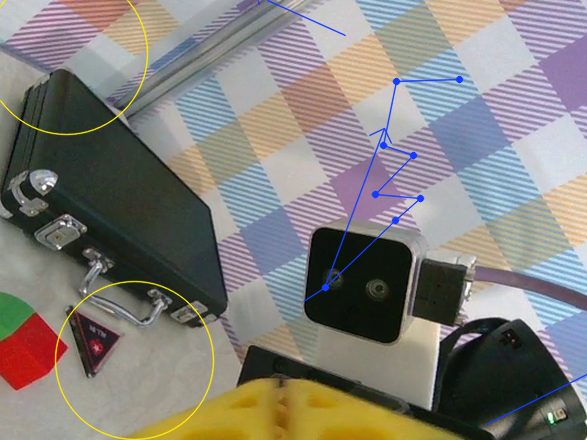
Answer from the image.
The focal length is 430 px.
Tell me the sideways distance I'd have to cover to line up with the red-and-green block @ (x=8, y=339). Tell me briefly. Should be 187mm to the left.
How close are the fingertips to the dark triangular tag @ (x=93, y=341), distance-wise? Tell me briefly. 355mm.
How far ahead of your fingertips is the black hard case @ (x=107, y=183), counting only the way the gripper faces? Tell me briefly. About 352mm.
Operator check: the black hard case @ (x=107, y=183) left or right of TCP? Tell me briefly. Going by the photo, left.
